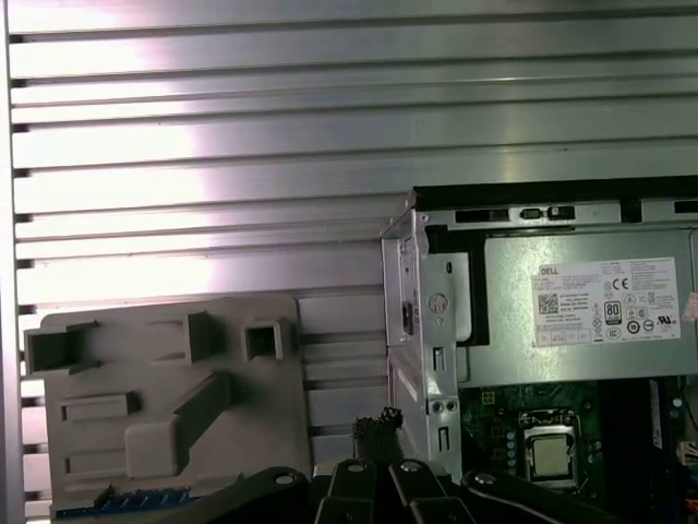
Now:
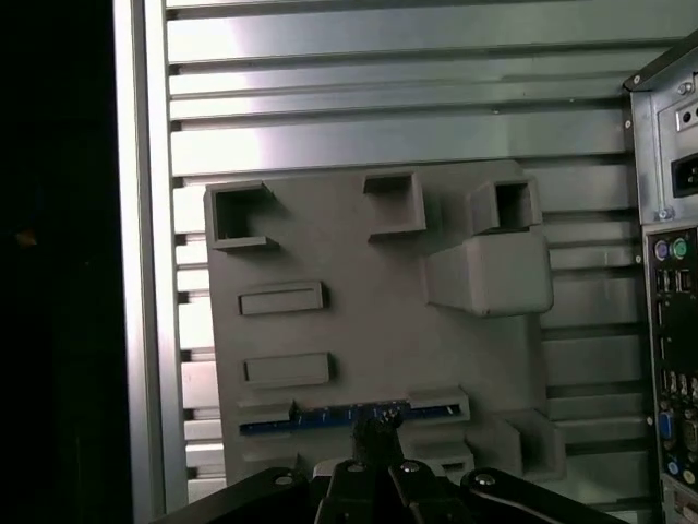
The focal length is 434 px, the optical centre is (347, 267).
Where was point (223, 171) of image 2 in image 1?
[58, 301]
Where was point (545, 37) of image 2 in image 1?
[319, 190]
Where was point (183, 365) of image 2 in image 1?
[25, 456]
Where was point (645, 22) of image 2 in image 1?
[400, 177]
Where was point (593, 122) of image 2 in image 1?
[356, 260]
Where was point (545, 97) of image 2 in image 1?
[318, 239]
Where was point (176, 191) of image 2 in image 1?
[20, 317]
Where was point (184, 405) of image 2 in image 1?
[26, 489]
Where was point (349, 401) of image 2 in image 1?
[152, 486]
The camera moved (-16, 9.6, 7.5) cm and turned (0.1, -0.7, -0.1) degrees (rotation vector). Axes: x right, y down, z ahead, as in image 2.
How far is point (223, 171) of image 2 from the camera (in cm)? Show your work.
Same point in image 1: (58, 301)
Lens distortion: small
Corrected for the turn = (58, 301) rotated by (-0.1, 0.7, 0.1) degrees = (65, 301)
Disparity in x = 65 − 223 = -158 px
Pixels from centre = 65 − 347 = -282 px
Depth = (focal length × move right − pixels from centre × move ahead) / disparity = (434 × (-16) − (-282) × 7.5) / (-158) = (-6944 − (-2115)) / (-158) = -4829 / (-158) = 30.6 cm
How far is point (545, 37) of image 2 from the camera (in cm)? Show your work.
Same point in image 1: (319, 190)
Lens distortion: small
Corrected for the turn = (319, 190) rotated by (-0.1, 0.7, 0.1) degrees = (324, 191)
Disparity in x = 324 − 545 = -221 px
Pixels from centre = 324 − 347 = -23 px
Depth = (focal length × move right − pixels from centre × move ahead) / disparity = (434 × (-16) − (-23) × 7.5) / (-221) = (-6944 − (-172.5)) / (-221) = -6771.5 / (-221) = 30.6 cm
